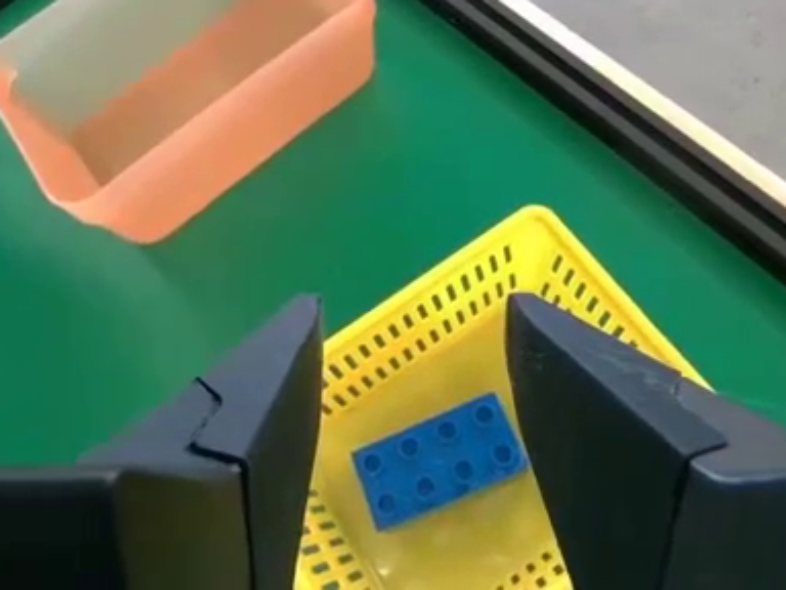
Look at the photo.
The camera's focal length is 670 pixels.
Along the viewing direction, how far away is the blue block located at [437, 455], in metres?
Approximately 0.264 m

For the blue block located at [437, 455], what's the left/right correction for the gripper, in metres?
0.017 m to the right

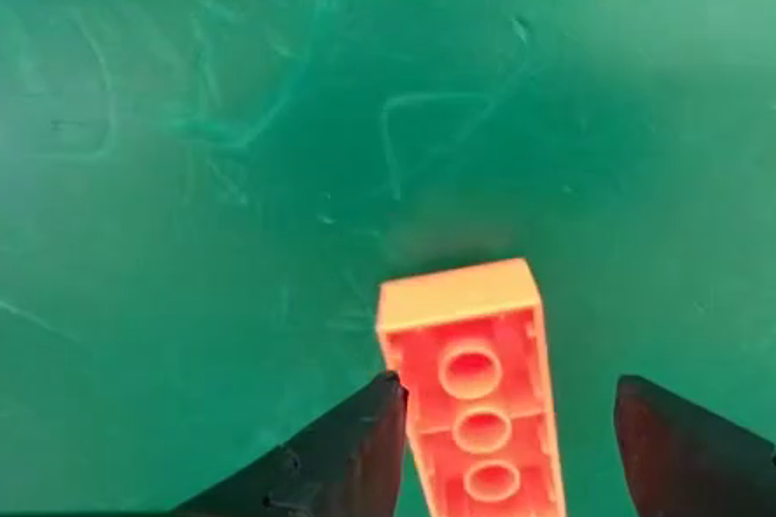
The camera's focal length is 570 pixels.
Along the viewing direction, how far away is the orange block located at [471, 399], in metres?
Approximately 0.118 m

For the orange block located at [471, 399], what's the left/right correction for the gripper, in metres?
0.008 m to the left

